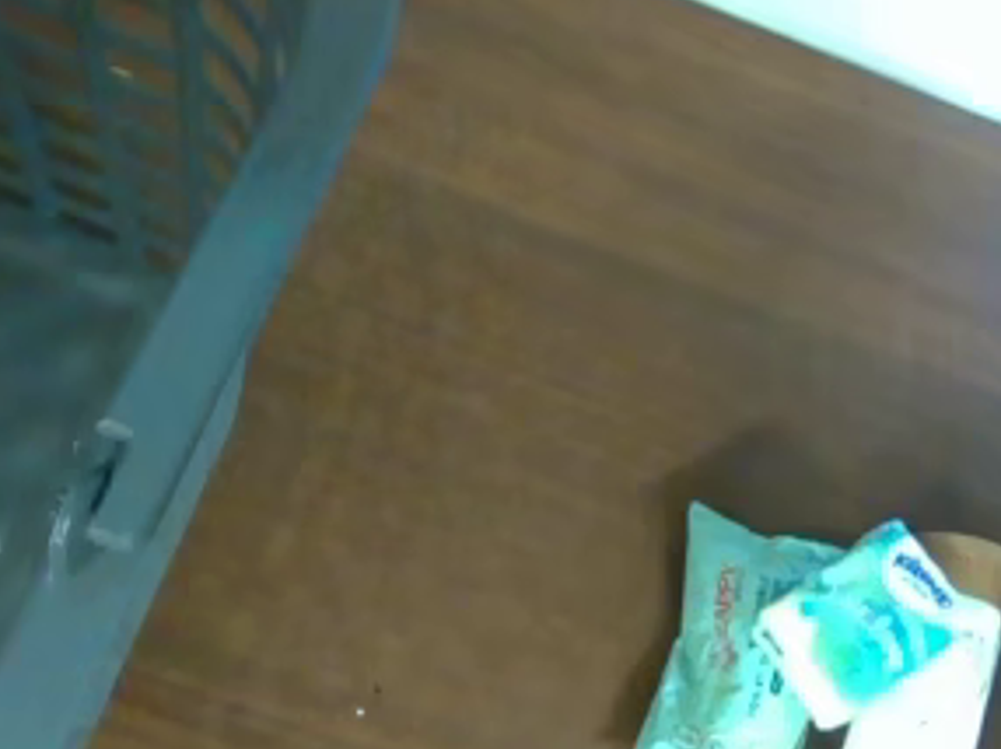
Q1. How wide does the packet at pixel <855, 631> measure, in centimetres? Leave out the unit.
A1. 5.1

